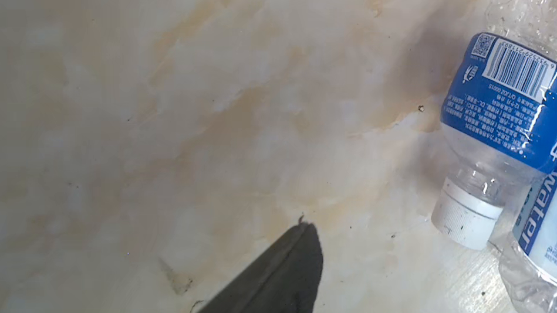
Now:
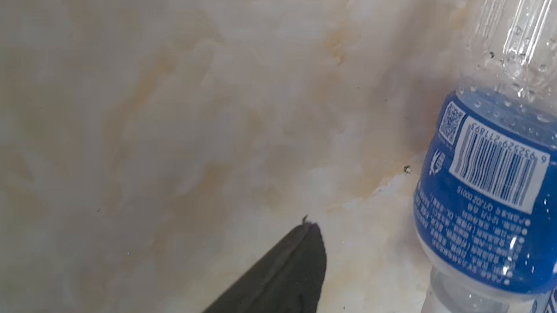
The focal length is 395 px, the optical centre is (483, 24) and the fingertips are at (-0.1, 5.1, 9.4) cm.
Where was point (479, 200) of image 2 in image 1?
[505, 92]
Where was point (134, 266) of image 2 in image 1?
[154, 177]
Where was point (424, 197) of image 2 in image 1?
[457, 99]
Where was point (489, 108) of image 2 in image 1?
[514, 33]
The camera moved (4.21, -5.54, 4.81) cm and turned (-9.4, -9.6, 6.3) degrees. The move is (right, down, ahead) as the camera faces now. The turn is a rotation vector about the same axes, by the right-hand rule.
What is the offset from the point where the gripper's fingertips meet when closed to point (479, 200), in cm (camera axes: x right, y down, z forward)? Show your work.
In image 1: (505, 92)
Lens distortion: small
Without the rotation = (505, 92) rotated by (9.4, 9.6, -6.3) degrees = (576, 21)
Disparity in y = 21 - 200 = -179 px
Pixels from centre = 21 - 24 = -3 px
Depth = (focal length × move down - pixels from centre × move ahead) / disparity = (395 × (-5.54) - (-3) × 4.81) / (-179) = (-2188.3 - (-14.43)) / (-179) = -2173.87 / (-179) = 12.1 cm
Right of the camera ≈ -0.1 cm
Down from the camera ≈ 5.1 cm
From the fingertips = (right, down, depth) - fingertips = (-0.1, 5.1, 12.1) - (-0.1, 5.1, 9.4) = (0.0, 0.0, 2.7) cm
Between the fingers? no
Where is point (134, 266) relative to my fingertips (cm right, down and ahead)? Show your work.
In image 1: (154, 177)
Lens distortion: small
Without the rotation = (154, 177) rotated by (9.4, 9.6, -6.3) degrees = (278, 120)
Disparity in y = 120 - 266 = -146 px
Pixels from centre = 120 - 24 = 96 px
Depth = (focal length × move down - pixels from centre × move ahead) / disparity = (395 × (-5.54) - 96 × 4.81) / (-146) = (-2188.3 - 461.76) / (-146) = -2650.06 / (-146) = 18.2 cm
Right of the camera ≈ -16.1 cm
Down from the camera ≈ 10.5 cm
From the fingertips = (right, down, depth) - fingertips = (-16.1, 10.5, 18.2) - (-0.1, 5.1, 9.4) = (-16.0, 5.4, 8.8) cm
Between the fingers? no
